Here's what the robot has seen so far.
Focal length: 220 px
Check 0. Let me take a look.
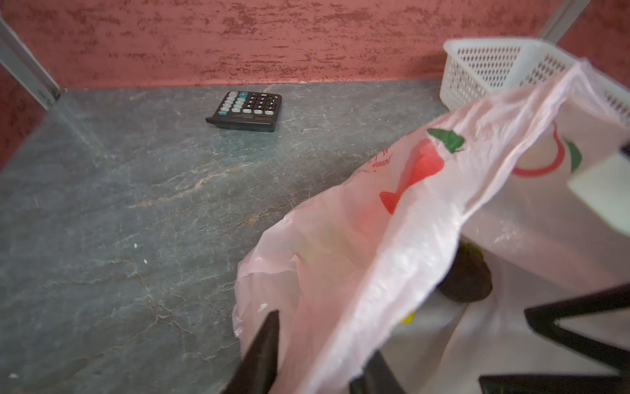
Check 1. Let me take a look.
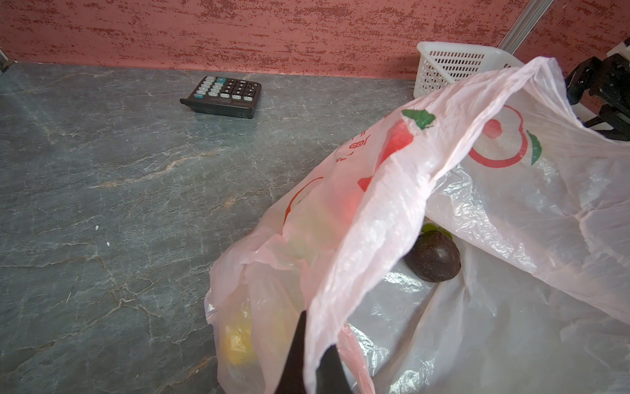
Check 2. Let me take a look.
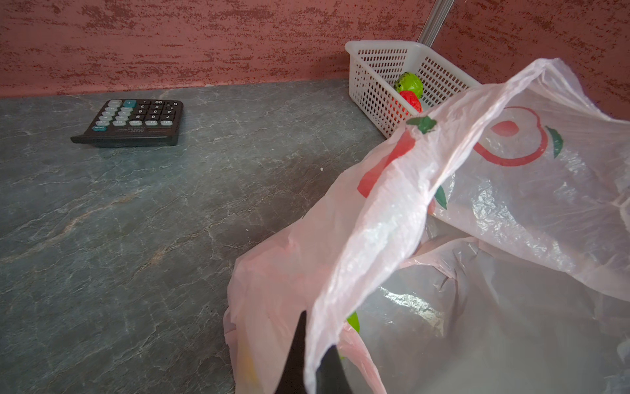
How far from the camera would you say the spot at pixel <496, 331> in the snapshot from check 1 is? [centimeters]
The camera is 27.1 centimetres from the spot at pixel <496, 331> in the snapshot from check 1.
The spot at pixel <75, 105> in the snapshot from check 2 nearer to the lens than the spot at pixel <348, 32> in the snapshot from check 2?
yes
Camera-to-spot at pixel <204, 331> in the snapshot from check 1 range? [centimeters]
Roughly 23.2 centimetres.
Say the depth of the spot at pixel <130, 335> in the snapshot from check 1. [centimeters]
Approximately 22.1 centimetres.
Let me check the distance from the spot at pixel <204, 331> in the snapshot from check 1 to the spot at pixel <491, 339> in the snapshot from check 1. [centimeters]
Approximately 33.2 centimetres.
